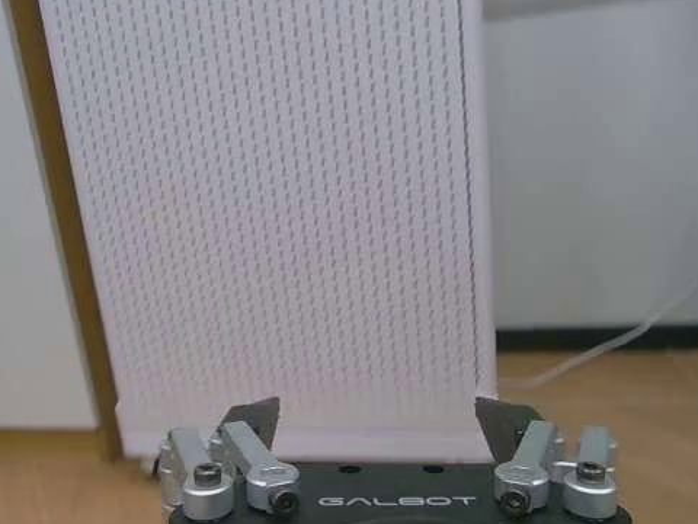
<question>How far from the camera would you say the appliance @ 261,173 is?</question>
<answer>72.7 centimeters</answer>
<question>How far from the camera would you say the point at 434,239 is?</question>
<answer>70.6 centimeters</answer>
<question>How far from the camera would you say the point at 275,323 is?</question>
<answer>76.7 centimeters</answer>
